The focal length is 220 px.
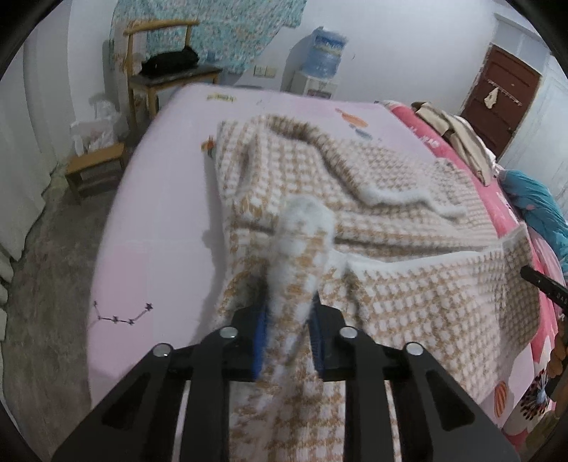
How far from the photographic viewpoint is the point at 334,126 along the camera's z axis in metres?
0.369

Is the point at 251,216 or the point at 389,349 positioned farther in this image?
the point at 251,216

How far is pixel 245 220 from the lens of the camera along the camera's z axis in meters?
0.149

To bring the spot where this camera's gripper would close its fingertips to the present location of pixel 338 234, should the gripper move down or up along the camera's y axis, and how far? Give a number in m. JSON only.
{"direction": "up", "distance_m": 0.038}

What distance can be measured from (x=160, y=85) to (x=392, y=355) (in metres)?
1.036

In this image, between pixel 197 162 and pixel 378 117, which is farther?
pixel 378 117

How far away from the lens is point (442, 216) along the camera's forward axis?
216 millimetres

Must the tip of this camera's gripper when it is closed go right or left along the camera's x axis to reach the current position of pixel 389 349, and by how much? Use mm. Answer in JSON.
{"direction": "right", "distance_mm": 43}

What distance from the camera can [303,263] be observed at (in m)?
0.097

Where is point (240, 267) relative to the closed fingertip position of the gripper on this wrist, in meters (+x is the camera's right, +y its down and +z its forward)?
(-0.026, -0.017, 0.003)

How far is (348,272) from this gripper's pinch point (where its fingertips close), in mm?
53

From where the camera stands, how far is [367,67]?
1.241m

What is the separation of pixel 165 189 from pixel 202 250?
0.082 meters

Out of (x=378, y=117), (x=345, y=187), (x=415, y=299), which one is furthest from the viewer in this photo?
(x=378, y=117)

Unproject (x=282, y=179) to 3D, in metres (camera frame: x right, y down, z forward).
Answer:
(-0.001, -0.051, 0.183)

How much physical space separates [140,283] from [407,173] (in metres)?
0.301

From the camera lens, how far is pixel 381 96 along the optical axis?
148.9 cm

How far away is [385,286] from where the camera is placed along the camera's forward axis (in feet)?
0.492

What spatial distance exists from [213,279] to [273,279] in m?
0.067

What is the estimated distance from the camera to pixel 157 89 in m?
0.626

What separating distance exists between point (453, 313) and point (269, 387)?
0.150 meters

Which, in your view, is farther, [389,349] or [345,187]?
[345,187]

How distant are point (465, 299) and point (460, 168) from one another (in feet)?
1.398

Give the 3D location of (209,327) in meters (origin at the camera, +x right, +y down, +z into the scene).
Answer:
(-0.049, 0.057, 0.129)

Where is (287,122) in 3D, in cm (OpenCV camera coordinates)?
(0.4, -14.6, 24.6)

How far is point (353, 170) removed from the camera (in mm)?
208

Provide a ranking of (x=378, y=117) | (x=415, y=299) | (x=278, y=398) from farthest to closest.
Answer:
(x=378, y=117) → (x=415, y=299) → (x=278, y=398)
